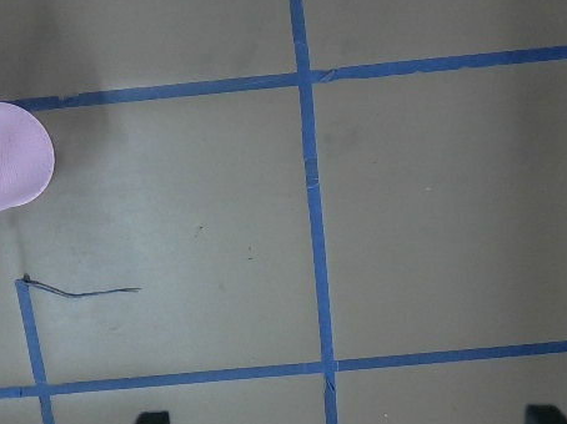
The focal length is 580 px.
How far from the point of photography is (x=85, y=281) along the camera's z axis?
19.01 inches

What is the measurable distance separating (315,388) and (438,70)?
0.916 feet

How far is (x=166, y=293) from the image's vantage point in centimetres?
48.2

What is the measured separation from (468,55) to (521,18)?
46 mm

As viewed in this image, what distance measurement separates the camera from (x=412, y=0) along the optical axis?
0.430 m

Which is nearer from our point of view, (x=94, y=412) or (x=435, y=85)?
(x=435, y=85)

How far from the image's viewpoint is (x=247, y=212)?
1.529 feet

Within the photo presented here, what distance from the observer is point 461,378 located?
19.15 inches

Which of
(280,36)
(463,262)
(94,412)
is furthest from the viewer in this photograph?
(94,412)

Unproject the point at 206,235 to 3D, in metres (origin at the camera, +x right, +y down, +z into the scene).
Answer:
(-0.062, 0.019, 0.471)

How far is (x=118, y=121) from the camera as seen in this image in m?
0.456

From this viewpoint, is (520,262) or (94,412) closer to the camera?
(520,262)

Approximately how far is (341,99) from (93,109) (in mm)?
192

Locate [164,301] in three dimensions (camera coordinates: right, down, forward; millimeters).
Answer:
(-98, 74, 483)

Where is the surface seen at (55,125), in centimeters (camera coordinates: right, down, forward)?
(-17.7, -6.8, 45.8)

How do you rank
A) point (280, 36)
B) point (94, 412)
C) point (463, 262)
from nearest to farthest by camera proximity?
1. point (280, 36)
2. point (463, 262)
3. point (94, 412)

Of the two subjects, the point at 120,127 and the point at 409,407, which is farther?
the point at 409,407

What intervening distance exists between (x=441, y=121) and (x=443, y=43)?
5.9 centimetres

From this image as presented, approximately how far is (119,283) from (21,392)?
0.436 feet

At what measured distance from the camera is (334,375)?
19.32 inches

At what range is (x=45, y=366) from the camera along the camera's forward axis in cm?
49.9

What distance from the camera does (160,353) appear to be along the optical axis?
49.3 centimetres

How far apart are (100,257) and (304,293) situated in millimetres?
169
